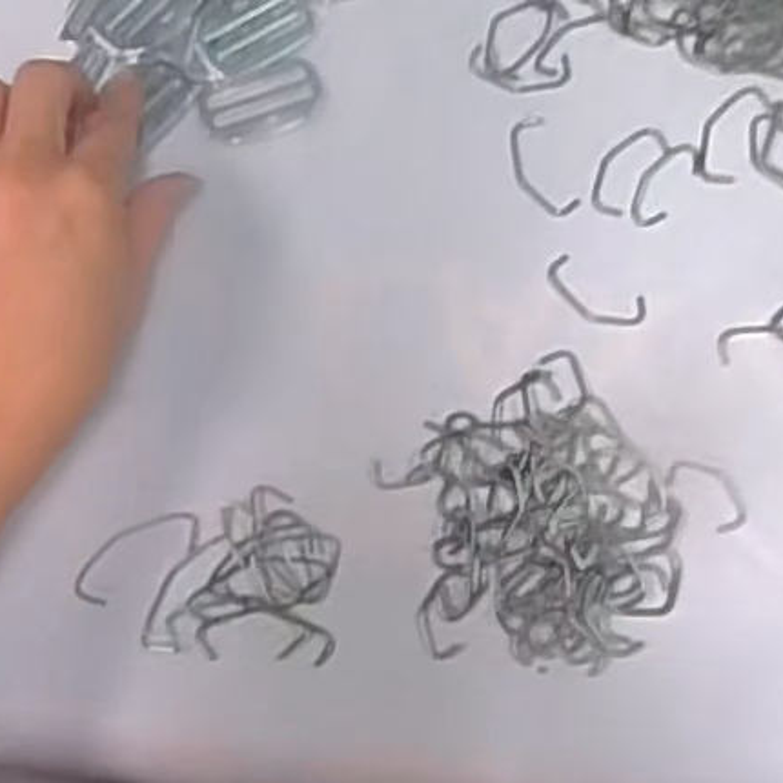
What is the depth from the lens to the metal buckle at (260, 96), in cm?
43.0
